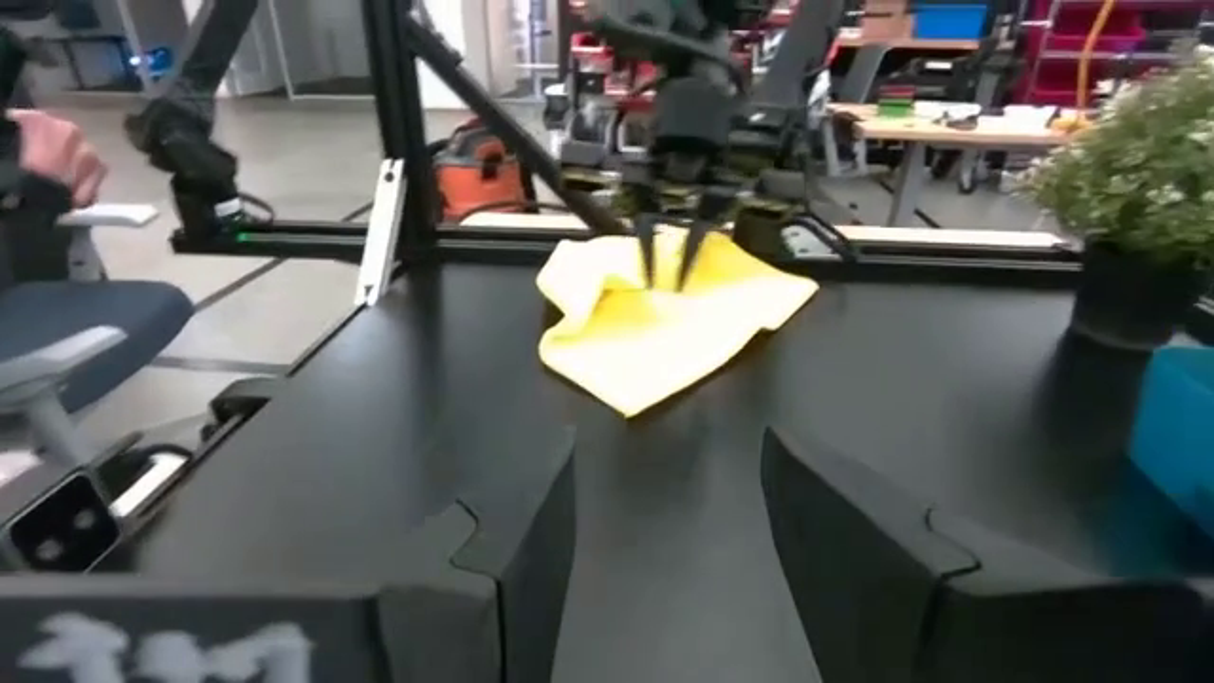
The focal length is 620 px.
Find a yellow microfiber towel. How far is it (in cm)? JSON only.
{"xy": [638, 340], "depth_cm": 48.3}
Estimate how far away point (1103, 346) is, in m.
0.487
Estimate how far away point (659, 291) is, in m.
0.529
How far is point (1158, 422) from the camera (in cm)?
33.9
